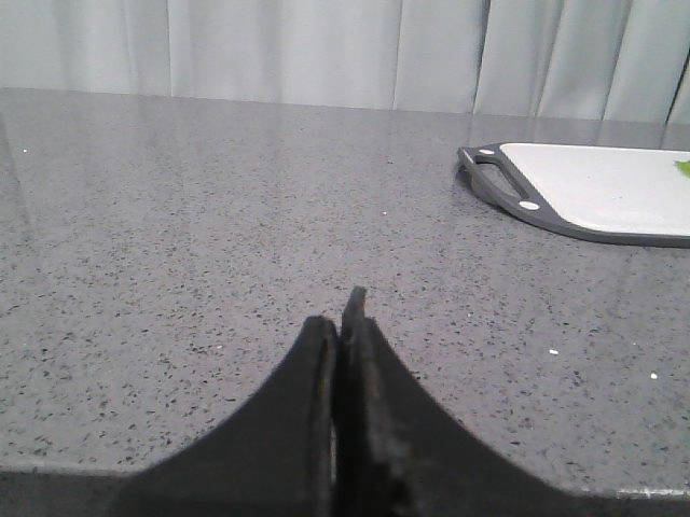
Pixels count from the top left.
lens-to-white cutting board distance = 18.0 in
